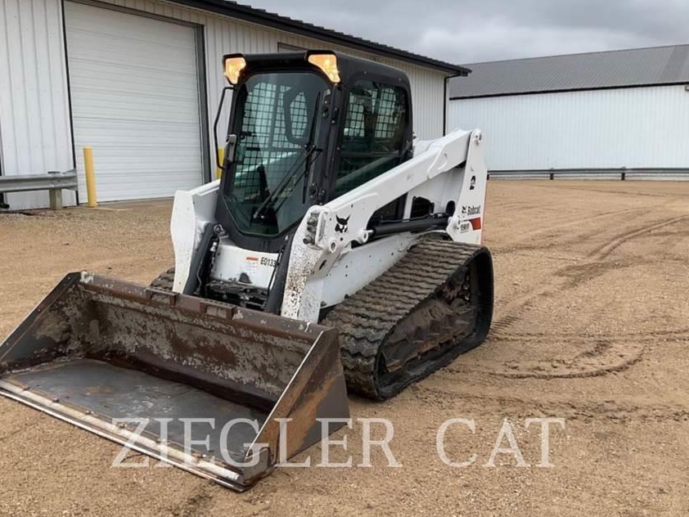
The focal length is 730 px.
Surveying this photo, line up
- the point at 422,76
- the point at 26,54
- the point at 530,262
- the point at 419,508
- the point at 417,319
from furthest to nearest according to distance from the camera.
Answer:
the point at 422,76 > the point at 26,54 > the point at 530,262 > the point at 417,319 > the point at 419,508

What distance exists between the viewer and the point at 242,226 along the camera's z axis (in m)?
5.01

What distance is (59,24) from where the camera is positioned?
12165 mm

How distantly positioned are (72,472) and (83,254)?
5854 millimetres

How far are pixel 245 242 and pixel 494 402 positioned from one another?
194 cm

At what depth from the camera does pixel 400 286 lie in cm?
500

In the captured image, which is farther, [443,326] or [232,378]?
[443,326]

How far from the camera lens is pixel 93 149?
43.2ft

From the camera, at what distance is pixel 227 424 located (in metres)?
3.95

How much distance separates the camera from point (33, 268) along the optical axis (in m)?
8.09

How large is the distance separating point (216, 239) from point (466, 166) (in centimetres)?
229

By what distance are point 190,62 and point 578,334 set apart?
36.8ft

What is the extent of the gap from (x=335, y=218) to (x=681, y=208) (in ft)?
47.3

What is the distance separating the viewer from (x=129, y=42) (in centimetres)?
1363

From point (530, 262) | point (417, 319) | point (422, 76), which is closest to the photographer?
point (417, 319)

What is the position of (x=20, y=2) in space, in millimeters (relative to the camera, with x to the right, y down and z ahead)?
(-5156, -4072, 11571)

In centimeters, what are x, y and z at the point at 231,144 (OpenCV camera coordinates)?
(-82, -83, 527)

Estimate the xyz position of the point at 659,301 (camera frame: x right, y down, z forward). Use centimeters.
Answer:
(315, 43, 739)

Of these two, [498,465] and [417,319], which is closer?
[498,465]

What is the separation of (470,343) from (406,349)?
1.04 m

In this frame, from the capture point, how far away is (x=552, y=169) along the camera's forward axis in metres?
32.2

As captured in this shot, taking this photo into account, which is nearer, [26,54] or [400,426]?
[400,426]

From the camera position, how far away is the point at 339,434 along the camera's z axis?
399 cm
